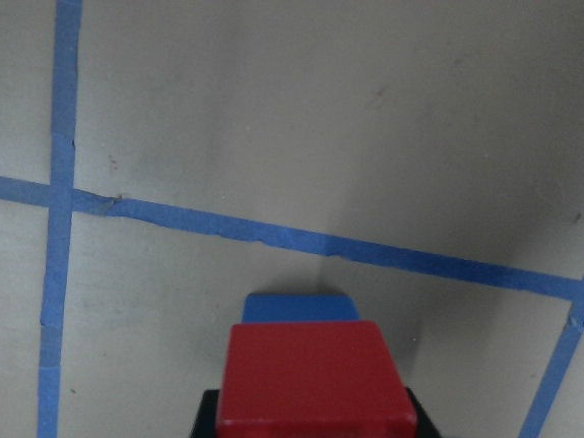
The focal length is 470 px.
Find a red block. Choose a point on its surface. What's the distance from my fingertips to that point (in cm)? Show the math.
Where the fingertips would meet: at (305, 414), depth ≈ 16.0 cm
Red block: at (315, 411), depth ≈ 11.9 cm
Forward = object depth - fingertip depth = 11.9 - 16.0 = -4.1 cm
Right of the fingertips ≈ -0.1 cm
Down from the fingertips ≈ -1.5 cm
Total distance = √(forward² + right² + down²) = √((-4.1)² + (-0.1)² + (-1.5)²) = 4.4 cm
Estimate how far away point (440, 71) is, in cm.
18.7
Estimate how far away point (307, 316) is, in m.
0.196
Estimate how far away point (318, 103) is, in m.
0.190
